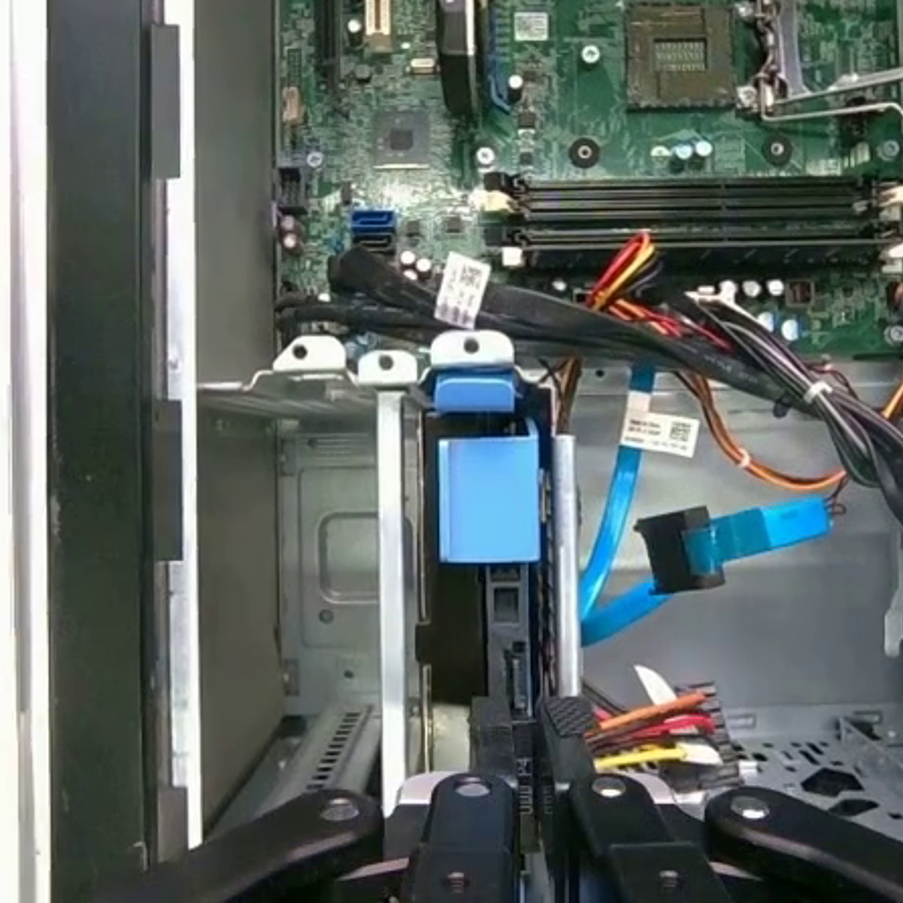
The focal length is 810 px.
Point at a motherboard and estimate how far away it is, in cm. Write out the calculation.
Position in the image: (523, 102)
Edges: (280, 143), (901, 143)
Size in the image = 901 − 280 = 621 px
Physical size ≈ 24.1 cm
Distance = focal length × physical size / size in the image = 810 × 24.1 / 621 = 31.4 cm
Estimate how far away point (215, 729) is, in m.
0.23
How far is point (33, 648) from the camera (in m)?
0.33
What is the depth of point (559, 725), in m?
0.14
